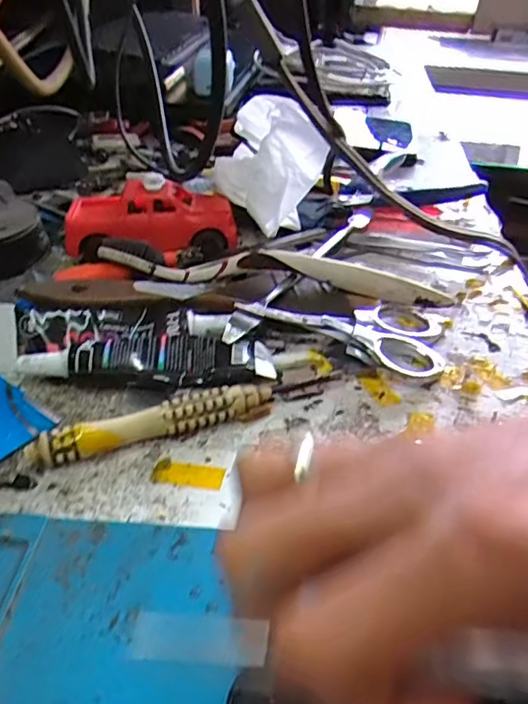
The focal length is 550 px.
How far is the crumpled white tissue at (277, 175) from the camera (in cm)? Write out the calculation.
Edges: (295, 102), (249, 215)
True span ~ 7.4 cm
Span in pixels = sqrt((295 - 249)**2 + (215 - 102)**2) = 122 px
Distance = focal length * true span / span in pixels = 550 * 7.4 / 122 = 33.4 cm
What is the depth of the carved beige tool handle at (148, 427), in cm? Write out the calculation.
Edges: (24, 453), (272, 393)
True span ~ 9.9 cm
Span in pixels = sqrt((272 - 24)**2 + (453 - 393)**2) = 255 px
Distance = focal length * true span / span in pixels = 550 * 9.9 / 255 = 21.4 cm
